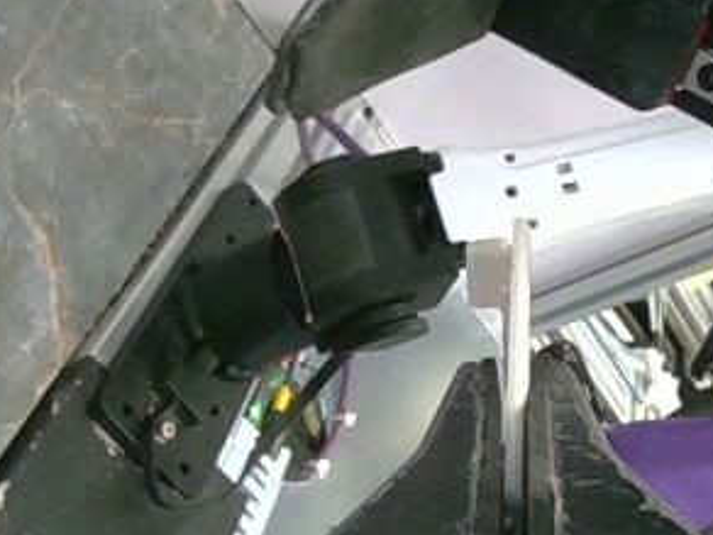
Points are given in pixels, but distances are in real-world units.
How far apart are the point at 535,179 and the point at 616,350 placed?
0.613m

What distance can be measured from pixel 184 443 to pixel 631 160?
0.256 meters

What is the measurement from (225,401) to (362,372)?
142 millimetres

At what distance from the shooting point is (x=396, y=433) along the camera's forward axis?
2.264 ft

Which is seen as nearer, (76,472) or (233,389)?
(76,472)

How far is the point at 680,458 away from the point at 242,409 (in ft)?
1.382

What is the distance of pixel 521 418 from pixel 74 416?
396 mm

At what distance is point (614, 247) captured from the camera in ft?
2.731

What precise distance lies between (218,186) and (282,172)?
71 mm

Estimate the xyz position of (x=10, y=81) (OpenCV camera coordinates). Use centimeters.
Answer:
(-16.1, -8.9, 53.2)

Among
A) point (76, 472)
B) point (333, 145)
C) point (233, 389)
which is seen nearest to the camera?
point (76, 472)

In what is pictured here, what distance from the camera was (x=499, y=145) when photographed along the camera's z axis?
825 millimetres

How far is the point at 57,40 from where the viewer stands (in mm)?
571

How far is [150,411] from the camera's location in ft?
1.691

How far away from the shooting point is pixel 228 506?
0.538 m

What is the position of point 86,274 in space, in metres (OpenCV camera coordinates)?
(-0.125, 0.003, 0.527)

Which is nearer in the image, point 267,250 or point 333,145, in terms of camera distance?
point 267,250

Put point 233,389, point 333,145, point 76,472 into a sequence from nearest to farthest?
point 76,472 → point 233,389 → point 333,145

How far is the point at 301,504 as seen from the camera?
58.8cm

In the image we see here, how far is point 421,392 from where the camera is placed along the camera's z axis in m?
0.730

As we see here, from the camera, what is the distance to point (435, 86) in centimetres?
81.1

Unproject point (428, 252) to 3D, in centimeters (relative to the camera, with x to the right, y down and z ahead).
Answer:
(3.4, -0.7, 48.6)

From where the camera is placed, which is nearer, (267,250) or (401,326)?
(401,326)
